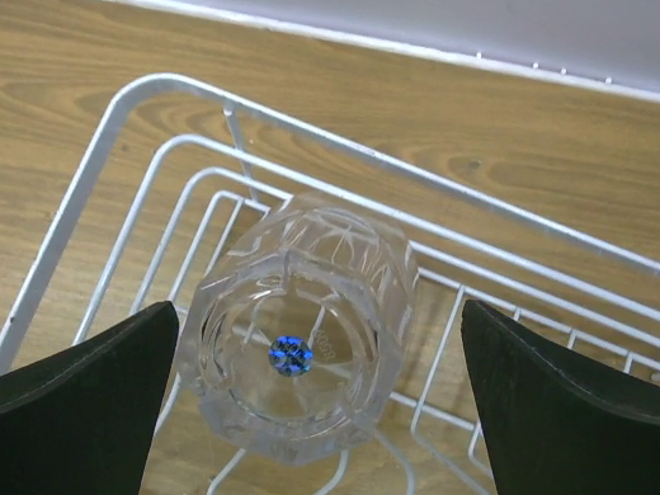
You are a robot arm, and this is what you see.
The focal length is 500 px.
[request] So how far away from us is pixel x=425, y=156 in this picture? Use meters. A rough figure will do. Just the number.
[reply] 0.28
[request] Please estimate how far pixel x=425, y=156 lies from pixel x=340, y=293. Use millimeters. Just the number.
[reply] 163
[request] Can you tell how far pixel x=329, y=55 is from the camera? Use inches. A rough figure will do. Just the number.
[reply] 11
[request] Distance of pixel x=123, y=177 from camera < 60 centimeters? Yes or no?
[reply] Yes
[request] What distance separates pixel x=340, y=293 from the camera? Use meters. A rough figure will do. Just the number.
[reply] 0.14
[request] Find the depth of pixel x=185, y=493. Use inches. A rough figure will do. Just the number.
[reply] 10
